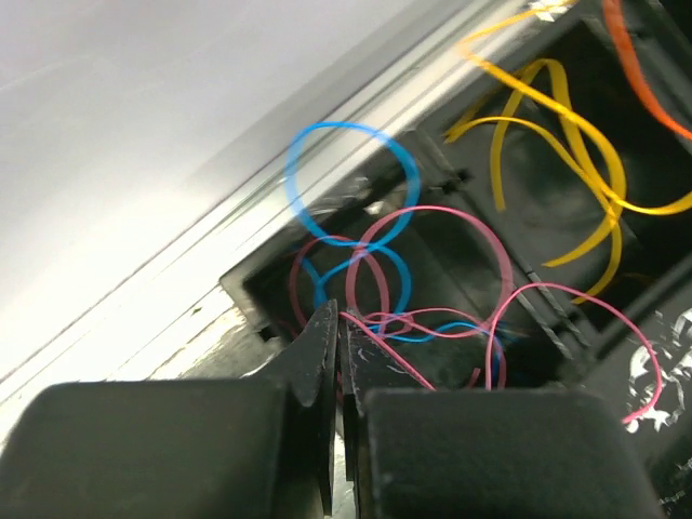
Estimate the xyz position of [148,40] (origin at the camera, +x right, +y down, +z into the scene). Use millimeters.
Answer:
(-64, -72, 135)

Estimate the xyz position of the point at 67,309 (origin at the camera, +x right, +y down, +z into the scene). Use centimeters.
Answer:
(-17.7, 2.9, 26.3)

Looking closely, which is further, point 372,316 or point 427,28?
point 427,28

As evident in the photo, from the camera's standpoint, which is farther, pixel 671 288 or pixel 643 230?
pixel 643 230

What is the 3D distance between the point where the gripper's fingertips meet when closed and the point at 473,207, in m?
0.097

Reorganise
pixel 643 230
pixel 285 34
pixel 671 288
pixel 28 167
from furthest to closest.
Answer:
pixel 643 230
pixel 671 288
pixel 285 34
pixel 28 167

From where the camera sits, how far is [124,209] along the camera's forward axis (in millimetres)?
220

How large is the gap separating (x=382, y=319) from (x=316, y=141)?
14.0cm

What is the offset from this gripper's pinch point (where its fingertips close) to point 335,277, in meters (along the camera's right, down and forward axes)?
(-0.006, -0.010, 0.126)

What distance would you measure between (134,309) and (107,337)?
0.024 meters

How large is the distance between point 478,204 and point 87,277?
0.761ft

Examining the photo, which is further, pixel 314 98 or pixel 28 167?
pixel 314 98

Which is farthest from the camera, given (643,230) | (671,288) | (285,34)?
(643,230)

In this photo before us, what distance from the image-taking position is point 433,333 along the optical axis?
27.7 cm

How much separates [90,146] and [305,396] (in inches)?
5.55

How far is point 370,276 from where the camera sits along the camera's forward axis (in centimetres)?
27.8

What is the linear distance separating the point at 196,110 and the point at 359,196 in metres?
0.086

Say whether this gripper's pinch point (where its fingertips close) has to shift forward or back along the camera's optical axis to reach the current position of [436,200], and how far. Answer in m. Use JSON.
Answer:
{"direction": "forward", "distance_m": 0.059}

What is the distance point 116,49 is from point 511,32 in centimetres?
29.5

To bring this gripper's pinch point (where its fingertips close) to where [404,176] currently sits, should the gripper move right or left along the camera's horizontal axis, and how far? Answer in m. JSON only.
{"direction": "right", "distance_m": 0.034}

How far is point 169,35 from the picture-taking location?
13.9 cm

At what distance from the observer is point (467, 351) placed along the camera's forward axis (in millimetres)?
280

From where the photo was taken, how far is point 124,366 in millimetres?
268

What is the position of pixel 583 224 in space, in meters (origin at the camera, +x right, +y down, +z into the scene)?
(0.163, -0.027, 0.290)

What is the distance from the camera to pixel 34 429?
0.031 m

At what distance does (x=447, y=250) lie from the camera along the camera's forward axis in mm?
274

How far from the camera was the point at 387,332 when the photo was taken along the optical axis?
0.277 meters
